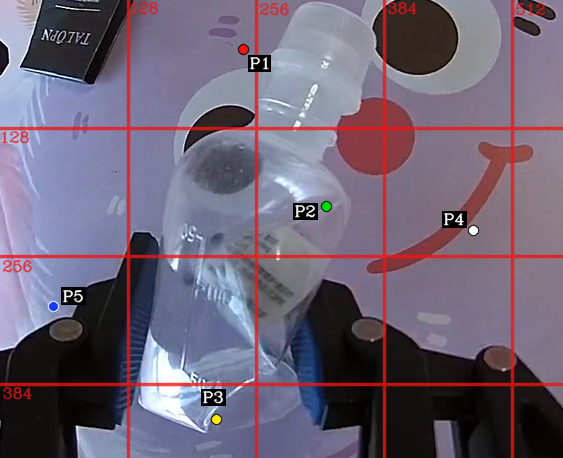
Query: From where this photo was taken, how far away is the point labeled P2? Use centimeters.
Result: 10.7 cm
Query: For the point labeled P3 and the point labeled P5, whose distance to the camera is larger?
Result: the point labeled P5
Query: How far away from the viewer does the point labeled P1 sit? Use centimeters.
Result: 20.5 cm
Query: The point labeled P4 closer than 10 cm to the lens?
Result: nope
